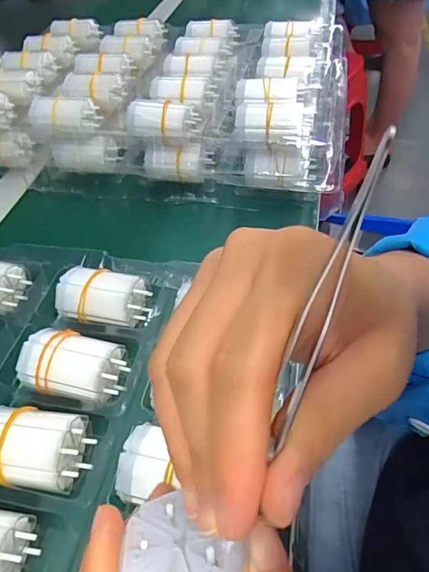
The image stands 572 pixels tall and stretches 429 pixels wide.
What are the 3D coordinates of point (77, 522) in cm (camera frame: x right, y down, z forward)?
(-7.3, 12.4, 25.4)

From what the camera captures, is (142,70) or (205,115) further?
(142,70)

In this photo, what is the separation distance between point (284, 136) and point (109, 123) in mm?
194

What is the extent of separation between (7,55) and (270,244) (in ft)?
1.588

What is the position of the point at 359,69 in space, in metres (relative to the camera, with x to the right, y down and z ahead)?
(0.389, -0.583, 1.152)

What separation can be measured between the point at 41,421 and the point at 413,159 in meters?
1.692

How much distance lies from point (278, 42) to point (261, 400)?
47.5 centimetres

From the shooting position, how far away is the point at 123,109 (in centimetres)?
45.1

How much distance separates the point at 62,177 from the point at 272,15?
739 mm

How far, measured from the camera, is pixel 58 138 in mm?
424

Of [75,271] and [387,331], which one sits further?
[75,271]

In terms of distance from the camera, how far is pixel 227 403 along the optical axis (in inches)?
4.61

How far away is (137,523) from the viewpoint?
150 mm

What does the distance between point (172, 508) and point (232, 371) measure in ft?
0.212

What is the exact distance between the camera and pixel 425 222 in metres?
0.286

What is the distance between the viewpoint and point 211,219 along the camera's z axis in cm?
42.2

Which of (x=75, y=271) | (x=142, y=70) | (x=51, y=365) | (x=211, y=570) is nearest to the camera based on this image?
(x=211, y=570)

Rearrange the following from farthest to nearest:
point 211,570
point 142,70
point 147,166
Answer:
1. point 142,70
2. point 147,166
3. point 211,570

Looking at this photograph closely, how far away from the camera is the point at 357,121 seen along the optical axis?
1.340 meters

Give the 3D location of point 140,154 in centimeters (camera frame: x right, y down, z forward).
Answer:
(-7.1, -12.7, 42.1)

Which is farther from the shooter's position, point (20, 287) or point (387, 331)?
point (20, 287)

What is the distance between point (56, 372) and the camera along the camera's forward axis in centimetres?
27.8

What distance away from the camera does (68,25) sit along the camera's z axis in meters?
0.537
